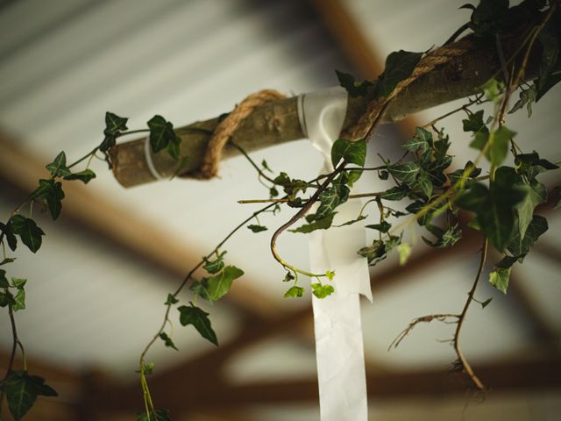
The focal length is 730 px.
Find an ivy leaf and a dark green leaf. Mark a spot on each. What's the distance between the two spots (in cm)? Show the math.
Ivy leaf: pixel (495, 206), depth: about 67.0 cm
Dark green leaf: pixel (396, 71), depth: about 86.5 cm
Difference across the image: about 17.3 cm
Depth difference = 86.5 - 67.0 = 19.5 cm
Total distance = sqrt(difference across the image^2 + depth difference^2) = sqrt(17.3^2 + 19.5^2) = 26.1 cm
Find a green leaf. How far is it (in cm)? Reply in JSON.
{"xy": [529, 204], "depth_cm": 80.1}
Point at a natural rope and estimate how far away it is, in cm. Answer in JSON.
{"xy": [402, 85], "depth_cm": 87.3}
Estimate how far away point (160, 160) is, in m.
1.127
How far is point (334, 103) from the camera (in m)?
0.998
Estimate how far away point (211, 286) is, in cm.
89.4
